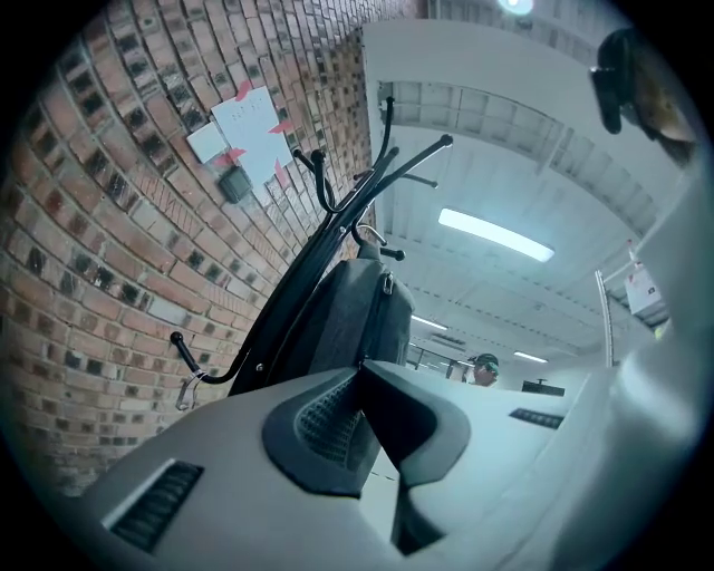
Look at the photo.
For this image, determine the depth of the bag. I need it in centimeters. Return JSON. Answer: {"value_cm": 13.2}
